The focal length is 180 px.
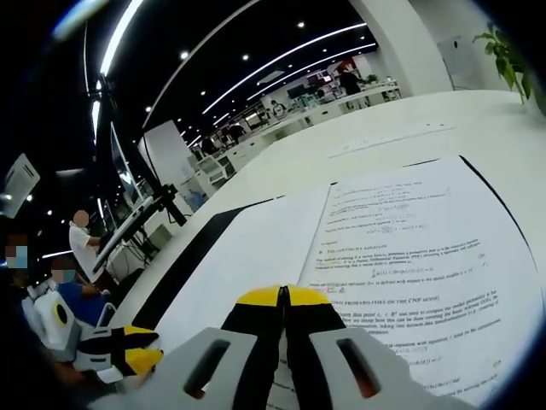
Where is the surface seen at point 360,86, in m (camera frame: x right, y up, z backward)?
(1.972, 3.007, -3.341)

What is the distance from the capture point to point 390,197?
15.3cm

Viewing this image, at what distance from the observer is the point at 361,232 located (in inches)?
5.52

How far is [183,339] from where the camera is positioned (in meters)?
0.129

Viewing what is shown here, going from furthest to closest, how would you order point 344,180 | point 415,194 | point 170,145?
point 170,145 > point 344,180 > point 415,194

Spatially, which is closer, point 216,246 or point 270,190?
point 216,246

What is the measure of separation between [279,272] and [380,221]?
0.326 ft

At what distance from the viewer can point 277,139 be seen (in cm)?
282.2

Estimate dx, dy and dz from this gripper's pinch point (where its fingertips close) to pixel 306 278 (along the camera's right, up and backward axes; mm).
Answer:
(17, 8, -6)

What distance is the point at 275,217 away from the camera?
0.806 ft

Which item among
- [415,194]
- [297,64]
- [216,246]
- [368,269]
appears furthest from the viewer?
[297,64]

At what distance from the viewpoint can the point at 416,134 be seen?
251 millimetres

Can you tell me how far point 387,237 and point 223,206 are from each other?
39.7cm

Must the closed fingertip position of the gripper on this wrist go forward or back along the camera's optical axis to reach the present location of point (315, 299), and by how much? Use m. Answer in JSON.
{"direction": "back", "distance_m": 0.038}

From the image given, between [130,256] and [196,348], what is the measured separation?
182.1 cm

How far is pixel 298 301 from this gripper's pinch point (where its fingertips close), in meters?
0.042

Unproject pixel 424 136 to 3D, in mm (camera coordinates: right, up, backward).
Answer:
(264, 134, -230)

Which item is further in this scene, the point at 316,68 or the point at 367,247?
the point at 316,68

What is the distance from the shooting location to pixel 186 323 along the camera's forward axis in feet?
0.489

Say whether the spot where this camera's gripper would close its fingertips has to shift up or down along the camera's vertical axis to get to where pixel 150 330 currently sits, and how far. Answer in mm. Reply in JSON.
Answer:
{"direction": "down", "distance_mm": 93}

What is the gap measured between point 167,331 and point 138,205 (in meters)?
0.345

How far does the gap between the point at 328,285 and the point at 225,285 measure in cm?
11.4

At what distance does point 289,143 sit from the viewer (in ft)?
2.410

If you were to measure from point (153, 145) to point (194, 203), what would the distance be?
209.5cm

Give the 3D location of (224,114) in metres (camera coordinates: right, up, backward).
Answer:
(-1.839, 3.187, -5.223)

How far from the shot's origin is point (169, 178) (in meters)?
3.934

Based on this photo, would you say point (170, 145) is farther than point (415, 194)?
Yes
